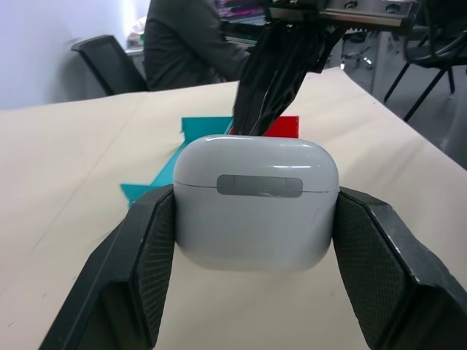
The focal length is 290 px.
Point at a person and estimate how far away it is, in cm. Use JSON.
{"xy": [190, 43], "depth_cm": 90.1}
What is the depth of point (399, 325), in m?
0.062
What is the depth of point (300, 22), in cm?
15.6
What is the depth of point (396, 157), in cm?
29.4
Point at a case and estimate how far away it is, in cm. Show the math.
Position in the image: (255, 200)
Endpoints: (175, 201), (335, 206)
Apparent size = sqrt((335 - 175)^2 + (206 - 201)^2) = 160 px
Physical size: about 4.9 cm
Distance from the camera = focal length * physical size / apparent size = 290 * 4.9 / 160 = 8.9 cm
